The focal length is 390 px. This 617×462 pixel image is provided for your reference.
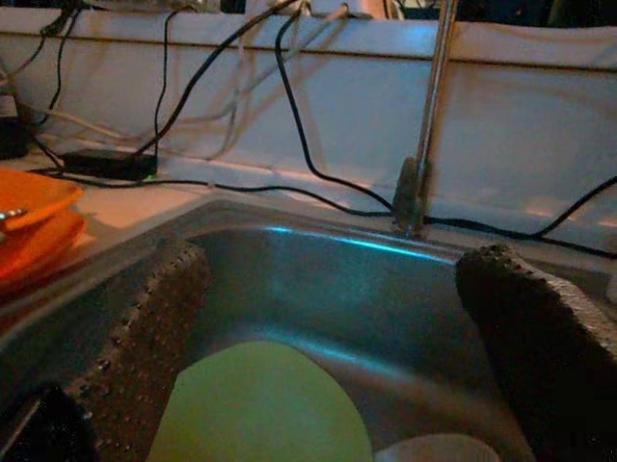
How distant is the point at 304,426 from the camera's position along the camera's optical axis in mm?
388

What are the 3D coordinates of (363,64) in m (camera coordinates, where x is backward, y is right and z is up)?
(-0.456, 0.064, 0.191)

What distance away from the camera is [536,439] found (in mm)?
73

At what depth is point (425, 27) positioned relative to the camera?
1.369 feet

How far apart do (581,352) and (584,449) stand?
0.015 m

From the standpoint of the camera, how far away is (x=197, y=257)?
91mm

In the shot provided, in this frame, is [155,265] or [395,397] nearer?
[155,265]

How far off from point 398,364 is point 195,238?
280 millimetres

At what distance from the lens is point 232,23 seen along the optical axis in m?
0.487

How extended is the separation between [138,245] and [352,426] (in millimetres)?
289

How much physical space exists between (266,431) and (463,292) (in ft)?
1.143

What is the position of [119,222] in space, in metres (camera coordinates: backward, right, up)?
(-0.449, -0.223, 0.004)

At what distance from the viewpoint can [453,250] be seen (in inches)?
16.93

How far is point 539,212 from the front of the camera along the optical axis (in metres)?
0.458

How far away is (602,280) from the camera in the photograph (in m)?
0.385

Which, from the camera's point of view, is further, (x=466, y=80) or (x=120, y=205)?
(x=120, y=205)

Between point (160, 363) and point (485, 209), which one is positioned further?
point (485, 209)
